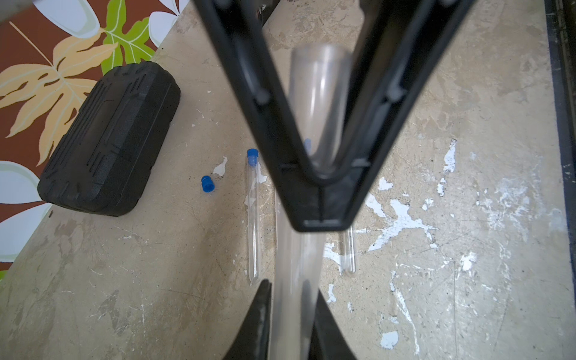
Is the loose stopper at (207, 184) located on the left relative to the gripper in this image? (Y/N) Y
Please estimate how far the loose stopper at (207, 184) lies ahead of the gripper tips along its pointing axis. Answer in inches. A rough figure will do. Leave out the unit. 7
